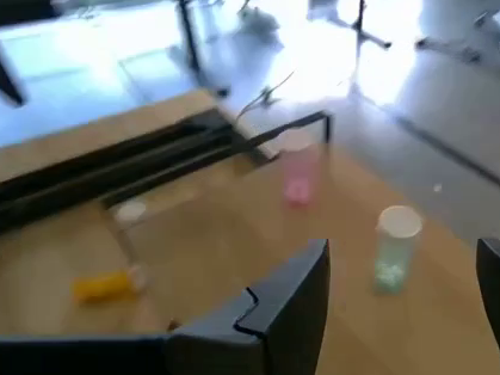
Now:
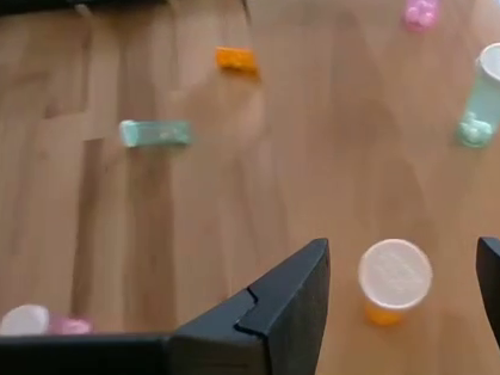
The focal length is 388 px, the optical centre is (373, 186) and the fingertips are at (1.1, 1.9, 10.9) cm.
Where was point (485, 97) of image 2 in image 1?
[391, 251]
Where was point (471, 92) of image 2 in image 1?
[379, 251]
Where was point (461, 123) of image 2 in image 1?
[378, 276]
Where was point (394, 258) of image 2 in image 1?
out of view
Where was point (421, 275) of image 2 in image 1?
out of view
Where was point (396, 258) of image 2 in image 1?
out of view
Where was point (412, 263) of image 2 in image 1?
out of view
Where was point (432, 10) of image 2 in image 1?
[306, 185]
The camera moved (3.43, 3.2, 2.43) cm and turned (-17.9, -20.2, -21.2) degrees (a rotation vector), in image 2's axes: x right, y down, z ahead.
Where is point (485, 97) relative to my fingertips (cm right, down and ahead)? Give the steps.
Same point in image 1: (391, 251)
Lens distortion: small
With the camera's turn undone = (391, 251) rotated by (17.9, 20.2, 21.2) degrees = (530, 160)
Disparity in y = 160 - 97 = 63 px
Pixels from centre = 160 - 186 = -26 px
Depth = (focal length * move down - pixels from centre * move ahead) / disparity = (388 * 3.2 - (-26) * 2.43) / 63 = (1241.6 - (-63.18)) / 63 = 1304.78 / 63 = 20.7 cm
Right of the camera = (x - centre x) * depth / focal length = (485 - 373) * 20.7 / 388 = 6.0 cm
Down from the camera = (y - centre y) * depth / focal length = (97 - 186) * 20.7 / 388 = -4.7 cm
Offset = (right, down, depth) - fingertips = (6.0, -4.7, 20.7) - (1.1, 1.9, 10.9) = (4.9, -6.6, 9.8) cm
Between the fingers? no
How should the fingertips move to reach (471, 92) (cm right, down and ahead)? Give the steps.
Same point in image 1: (379, 251)
Lens distortion: small
With the camera's turn undone = (379, 251) rotated by (17.9, 20.2, 21.2) degrees = (517, 155)
Disparity in y = 155 - 92 = 63 px
Pixels from centre = 155 - 186 = -31 px
Depth = (focal length * move down - pixels from centre * move ahead) / disparity = (388 * 3.2 - (-31) * 2.43) / 63 = (1241.6 - (-75.33)) / 63 = 1316.93 / 63 = 20.9 cm
Right of the camera = (x - centre x) * depth / focal length = (471 - 373) * 20.9 / 388 = 5.3 cm
Down from the camera = (y - centre y) * depth / focal length = (92 - 186) * 20.9 / 388 = -5.1 cm
Offset = (right, down, depth) - fingertips = (5.3, -5.1, 20.9) - (1.1, 1.9, 10.9) = (4.2, -7.0, 10.0) cm
Between the fingers? no
